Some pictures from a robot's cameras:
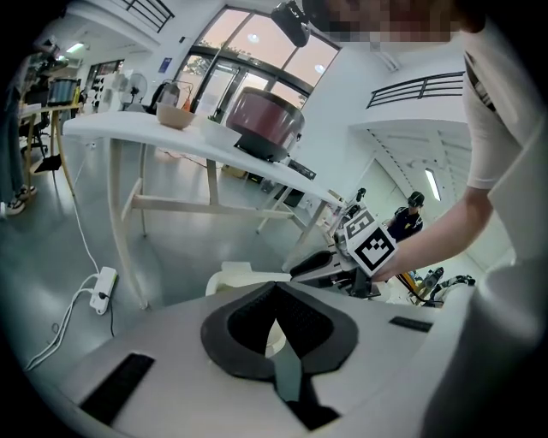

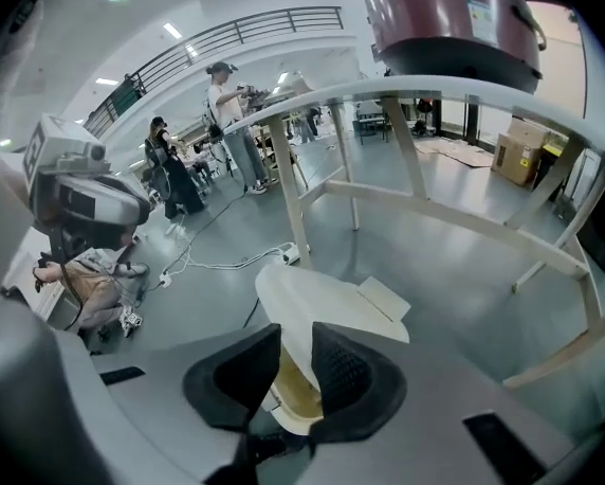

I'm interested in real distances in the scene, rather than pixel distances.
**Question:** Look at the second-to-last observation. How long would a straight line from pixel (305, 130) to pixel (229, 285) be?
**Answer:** Straight line: 3.46 m.

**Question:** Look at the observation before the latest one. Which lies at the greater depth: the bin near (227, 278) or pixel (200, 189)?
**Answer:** The farther one is pixel (200, 189).

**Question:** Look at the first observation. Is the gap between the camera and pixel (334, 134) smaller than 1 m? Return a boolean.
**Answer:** false

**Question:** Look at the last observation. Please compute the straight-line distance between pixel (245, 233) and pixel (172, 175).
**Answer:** It comes to 1.75 m.

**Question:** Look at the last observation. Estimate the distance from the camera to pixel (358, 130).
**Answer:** 3.79 m.

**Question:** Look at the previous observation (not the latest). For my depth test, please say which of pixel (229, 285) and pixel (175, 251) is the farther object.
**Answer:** That would be pixel (175, 251).

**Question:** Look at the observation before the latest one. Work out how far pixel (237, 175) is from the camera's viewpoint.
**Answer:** Estimated at 2.63 m.

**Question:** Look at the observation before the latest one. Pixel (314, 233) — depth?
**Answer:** Its depth is about 2.29 m.

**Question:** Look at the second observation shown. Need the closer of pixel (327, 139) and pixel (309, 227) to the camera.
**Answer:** It's pixel (309, 227).

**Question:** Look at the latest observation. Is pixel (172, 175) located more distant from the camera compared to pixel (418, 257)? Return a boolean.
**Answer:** true

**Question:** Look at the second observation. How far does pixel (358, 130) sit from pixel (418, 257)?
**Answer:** Straight line: 4.48 m.

